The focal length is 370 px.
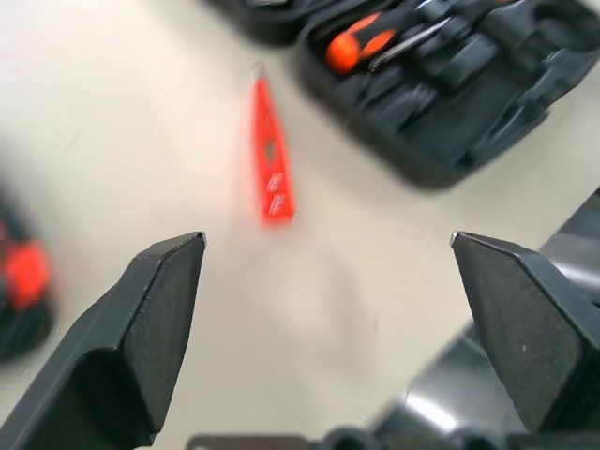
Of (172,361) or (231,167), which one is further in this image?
(231,167)

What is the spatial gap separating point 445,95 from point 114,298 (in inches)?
9.10

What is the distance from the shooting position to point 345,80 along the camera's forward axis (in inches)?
8.37

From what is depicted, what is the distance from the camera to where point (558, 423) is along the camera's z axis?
0.063 m

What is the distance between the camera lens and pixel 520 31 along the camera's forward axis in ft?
0.837

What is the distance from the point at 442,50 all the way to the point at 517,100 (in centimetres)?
5.8

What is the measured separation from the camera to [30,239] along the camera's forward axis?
0.511 ft

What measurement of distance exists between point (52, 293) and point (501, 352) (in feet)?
0.530

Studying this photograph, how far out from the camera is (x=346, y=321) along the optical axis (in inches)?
6.72

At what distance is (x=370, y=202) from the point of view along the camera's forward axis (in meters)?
0.193

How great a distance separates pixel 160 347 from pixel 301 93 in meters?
0.180

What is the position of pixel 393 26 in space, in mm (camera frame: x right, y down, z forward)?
(59, -125, 235)

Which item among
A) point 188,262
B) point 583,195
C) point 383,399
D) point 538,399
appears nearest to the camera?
point 538,399

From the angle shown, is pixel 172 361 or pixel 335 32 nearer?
pixel 172 361

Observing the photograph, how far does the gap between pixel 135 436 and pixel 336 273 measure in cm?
12.1

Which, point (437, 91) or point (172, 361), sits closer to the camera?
point (172, 361)

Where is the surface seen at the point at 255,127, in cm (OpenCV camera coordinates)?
(-2.4, -5.3, 20.3)

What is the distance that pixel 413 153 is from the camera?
0.199 metres

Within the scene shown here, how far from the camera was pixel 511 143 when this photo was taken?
0.207 metres

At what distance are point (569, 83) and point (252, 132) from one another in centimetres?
20.9

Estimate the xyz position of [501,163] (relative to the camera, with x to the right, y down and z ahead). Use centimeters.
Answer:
(11.7, -3.6, 21.6)

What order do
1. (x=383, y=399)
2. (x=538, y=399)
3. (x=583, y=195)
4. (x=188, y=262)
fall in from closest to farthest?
(x=538, y=399) < (x=188, y=262) < (x=383, y=399) < (x=583, y=195)

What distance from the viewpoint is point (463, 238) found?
99 mm
